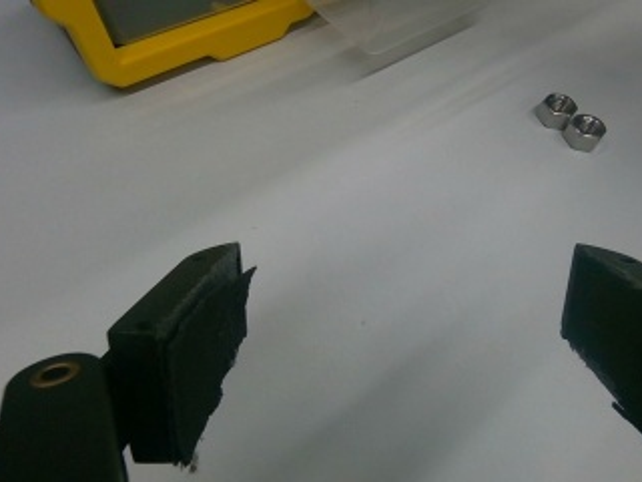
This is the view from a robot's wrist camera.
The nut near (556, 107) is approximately 1 inch in width.
